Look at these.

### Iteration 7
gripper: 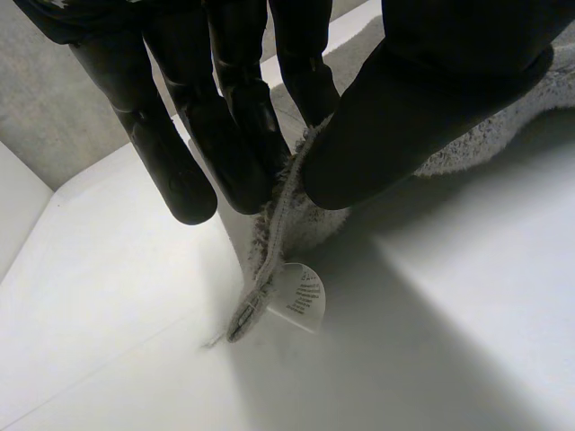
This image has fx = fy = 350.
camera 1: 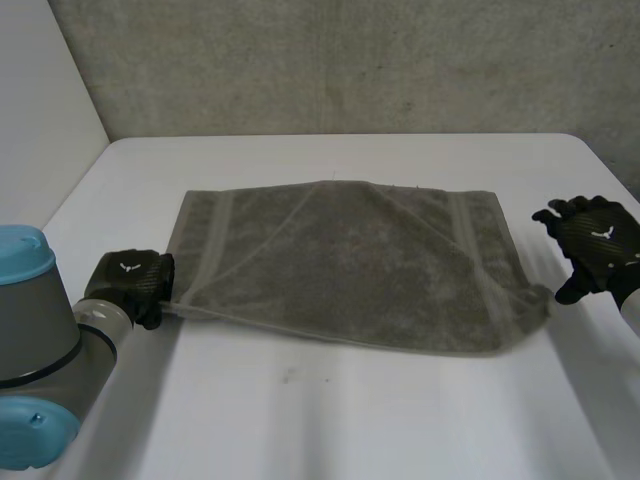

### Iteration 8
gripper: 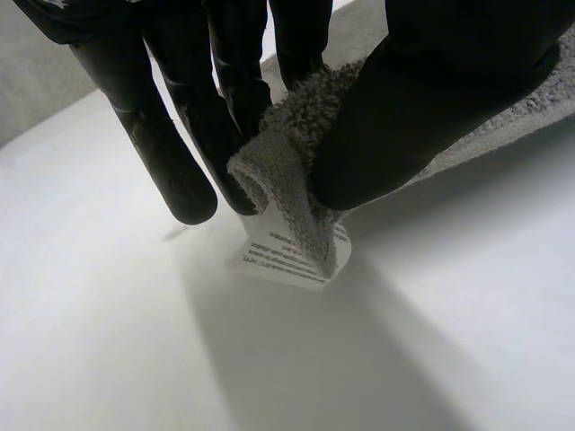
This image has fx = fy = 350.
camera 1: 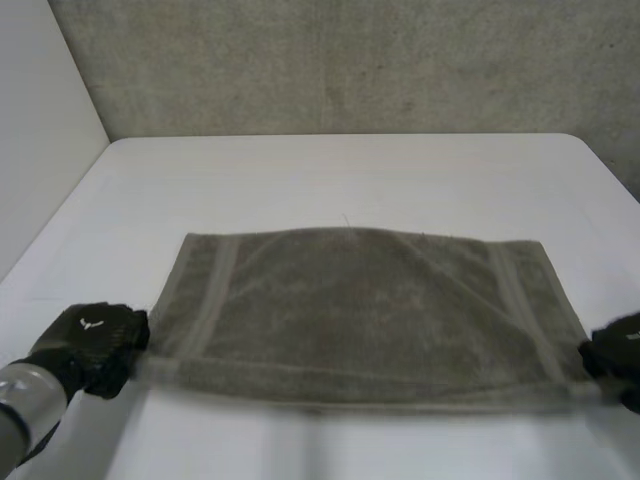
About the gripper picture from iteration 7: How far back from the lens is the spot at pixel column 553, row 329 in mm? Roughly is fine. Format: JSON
{"value_mm": 121}
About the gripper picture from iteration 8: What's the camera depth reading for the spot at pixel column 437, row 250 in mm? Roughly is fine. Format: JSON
{"value_mm": 166}
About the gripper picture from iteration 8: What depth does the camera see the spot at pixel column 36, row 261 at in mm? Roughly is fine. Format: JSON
{"value_mm": 296}
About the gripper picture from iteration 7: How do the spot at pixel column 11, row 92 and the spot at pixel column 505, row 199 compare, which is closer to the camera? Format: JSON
{"value": "spot at pixel column 505, row 199"}
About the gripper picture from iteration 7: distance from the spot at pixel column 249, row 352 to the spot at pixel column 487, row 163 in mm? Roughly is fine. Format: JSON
{"value_mm": 160}
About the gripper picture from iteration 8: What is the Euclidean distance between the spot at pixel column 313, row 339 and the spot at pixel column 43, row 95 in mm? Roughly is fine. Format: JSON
{"value_mm": 727}
